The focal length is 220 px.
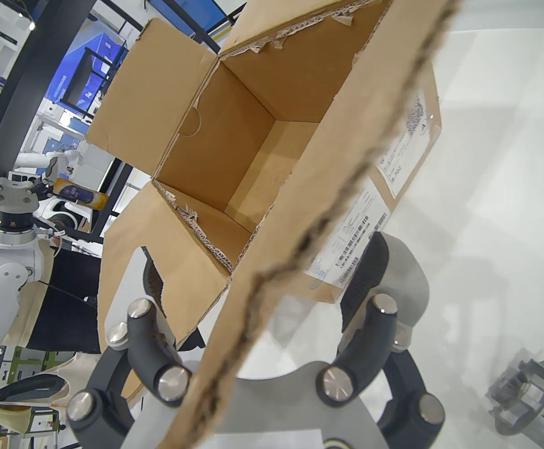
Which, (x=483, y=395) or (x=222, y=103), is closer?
(x=483, y=395)

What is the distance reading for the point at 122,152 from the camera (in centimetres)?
32.7

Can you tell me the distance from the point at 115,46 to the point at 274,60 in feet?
11.847

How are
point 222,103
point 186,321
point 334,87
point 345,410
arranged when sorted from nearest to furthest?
point 345,410, point 186,321, point 334,87, point 222,103

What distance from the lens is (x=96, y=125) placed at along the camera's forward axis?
0.310 metres

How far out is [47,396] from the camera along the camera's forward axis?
0.791 m

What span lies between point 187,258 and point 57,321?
688mm

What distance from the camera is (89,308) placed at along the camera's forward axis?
62.3 cm

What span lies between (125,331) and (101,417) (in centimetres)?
2.5

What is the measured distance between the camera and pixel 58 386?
82.5 cm

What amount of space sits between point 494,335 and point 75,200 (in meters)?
1.014

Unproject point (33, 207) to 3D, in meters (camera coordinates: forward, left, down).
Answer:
(0.361, 0.434, -0.030)

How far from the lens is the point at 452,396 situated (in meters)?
0.170

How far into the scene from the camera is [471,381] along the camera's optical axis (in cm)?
16.6

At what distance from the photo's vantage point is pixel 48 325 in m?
0.543

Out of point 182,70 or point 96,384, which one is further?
point 182,70

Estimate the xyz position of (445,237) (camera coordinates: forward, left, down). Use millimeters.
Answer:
(209, -167, 14)

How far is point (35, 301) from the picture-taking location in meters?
0.526

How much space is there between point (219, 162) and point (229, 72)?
0.144m

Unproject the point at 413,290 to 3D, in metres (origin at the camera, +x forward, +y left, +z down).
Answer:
(0.081, -0.052, 0.025)

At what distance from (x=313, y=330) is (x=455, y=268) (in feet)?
0.539

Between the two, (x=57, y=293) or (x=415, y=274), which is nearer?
(x=415, y=274)

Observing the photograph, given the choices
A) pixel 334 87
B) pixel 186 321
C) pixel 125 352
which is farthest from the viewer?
pixel 334 87
